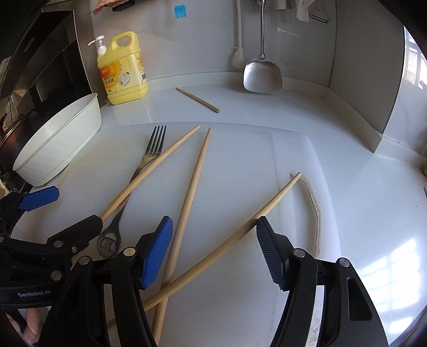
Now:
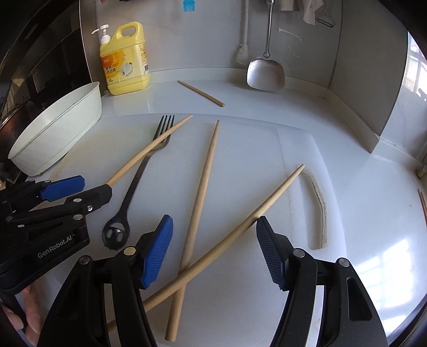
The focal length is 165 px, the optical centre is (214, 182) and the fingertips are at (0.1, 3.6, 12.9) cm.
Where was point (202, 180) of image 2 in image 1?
[188, 191]
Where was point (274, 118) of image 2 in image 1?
[270, 122]
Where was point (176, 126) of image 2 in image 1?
[168, 136]
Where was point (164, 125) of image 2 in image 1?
[157, 136]
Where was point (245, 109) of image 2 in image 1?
[240, 114]
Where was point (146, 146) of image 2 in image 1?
[139, 157]
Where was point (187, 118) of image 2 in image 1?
[179, 127]
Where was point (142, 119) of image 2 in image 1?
[138, 129]
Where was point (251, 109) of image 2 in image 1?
[246, 113]
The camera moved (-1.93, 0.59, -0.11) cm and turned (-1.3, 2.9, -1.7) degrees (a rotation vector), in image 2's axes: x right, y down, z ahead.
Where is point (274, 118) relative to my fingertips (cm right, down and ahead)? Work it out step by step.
Same point in image 1: (270, 122)
Lens distortion: too large to triangulate
Depth ≈ 25.7 cm
Right of the camera ≈ 10.5 cm
Down from the camera ≈ -11.0 cm
From the fingertips = (right, down, depth) - fingertips = (10.5, -11.0, 25.7) - (0.1, 3.6, 12.9) = (10.4, -14.6, 12.8) cm
Would closing now pinch that exact spot? no
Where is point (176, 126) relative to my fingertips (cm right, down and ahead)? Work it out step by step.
Same point in image 1: (168, 136)
Lens distortion: small
Without the rotation = (168, 136) rotated by (1.3, -2.9, 1.7) degrees = (160, 130)
Disparity in x = 160 - 176 = -16 px
Pixels from centre = 160 - 214 = -54 px
Depth = (focal length * move right - pixels from centre * move ahead) / disparity = (165 * (-1.93) - (-54) * (-0.11)) / (-16) = (-318.45 - 5.94) / (-16) = -324.39 / (-16) = 20.3 cm
Right of the camera ≈ -4.9 cm
Down from the camera ≈ -7.4 cm
From the fingertips = (right, down, depth) - fingertips = (-4.9, -7.4, 20.3) - (0.1, 3.6, 12.9) = (-5.0, -11.0, 7.4) cm
Would closing now pinch that exact spot? no
